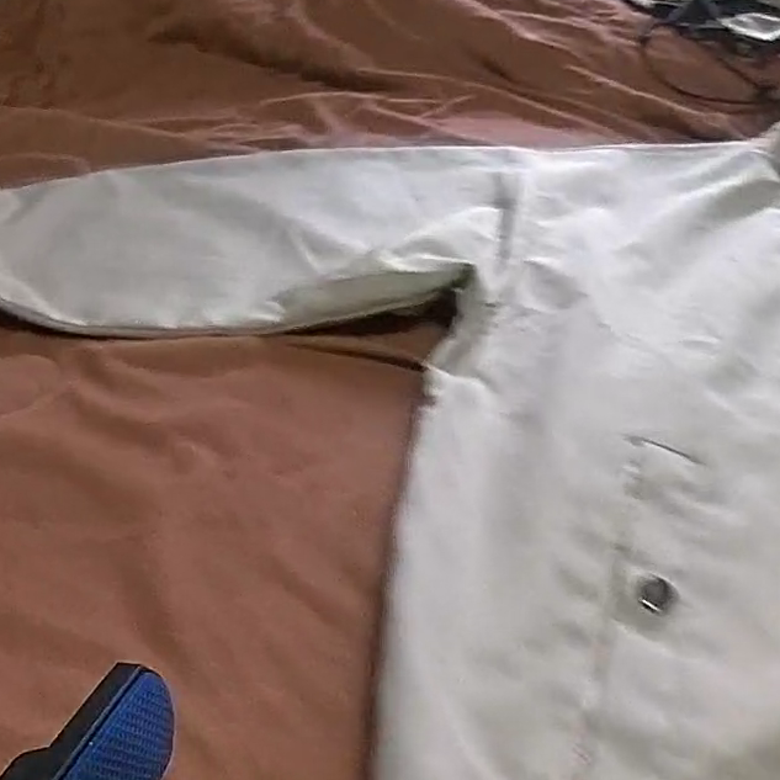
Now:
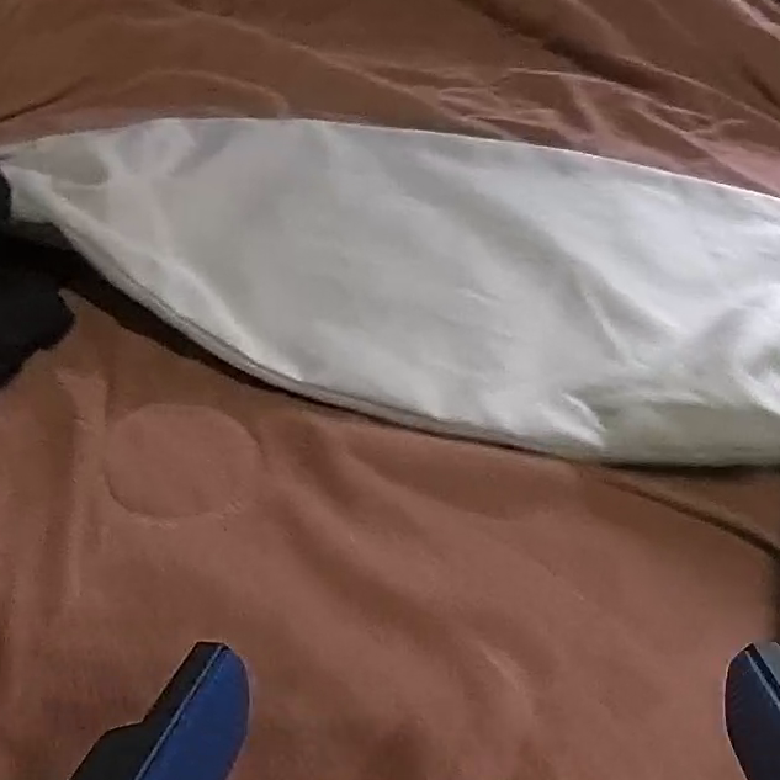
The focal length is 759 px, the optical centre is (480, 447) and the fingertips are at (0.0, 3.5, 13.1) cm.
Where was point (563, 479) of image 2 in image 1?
[254, 347]
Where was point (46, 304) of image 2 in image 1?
out of view
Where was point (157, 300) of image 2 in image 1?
out of view
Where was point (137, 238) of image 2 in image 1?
out of view
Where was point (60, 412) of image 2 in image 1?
out of view
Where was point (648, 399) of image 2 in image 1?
[319, 288]
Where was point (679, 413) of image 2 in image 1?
[335, 290]
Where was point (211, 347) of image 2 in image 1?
[29, 318]
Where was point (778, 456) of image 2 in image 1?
[415, 302]
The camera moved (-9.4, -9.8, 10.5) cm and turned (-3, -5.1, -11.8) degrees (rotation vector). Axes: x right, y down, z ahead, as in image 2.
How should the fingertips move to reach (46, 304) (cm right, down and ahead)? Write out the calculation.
Same point in image 1: out of view, so can't triangulate
Depth ~ 26.1 cm
Right of the camera ~ -17.2 cm
Down from the camera ~ -5.6 cm
From the fingertips = (right, down, depth) - fingertips = (-17.2, -5.6, 26.1) - (0.0, 3.5, 13.1) = (-17.2, -9.1, 13.0) cm
Would closing now pinch that exact spot? no
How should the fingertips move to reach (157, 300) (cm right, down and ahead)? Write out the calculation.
Same point in image 1: out of view, so can't triangulate
Depth ~ 26.6 cm
Right of the camera ~ -12.3 cm
Down from the camera ~ -5.6 cm
From the fingertips = (right, down, depth) - fingertips = (-12.3, -5.6, 26.6) - (0.0, 3.5, 13.1) = (-12.3, -9.1, 13.5) cm
Would closing now pinch that exact spot? no
